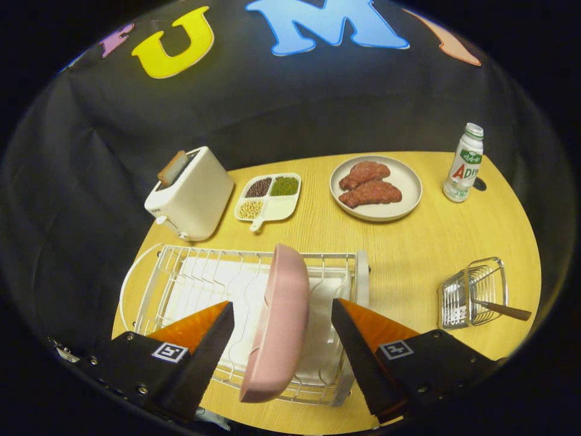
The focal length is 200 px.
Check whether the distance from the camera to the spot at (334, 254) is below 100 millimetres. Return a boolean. false
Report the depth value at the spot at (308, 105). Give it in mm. 434 millimetres
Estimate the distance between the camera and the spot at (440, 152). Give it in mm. 438 millimetres
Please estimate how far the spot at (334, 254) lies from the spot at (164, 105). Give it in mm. 665 millimetres
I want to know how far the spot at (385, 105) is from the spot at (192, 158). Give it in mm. 519 millimetres
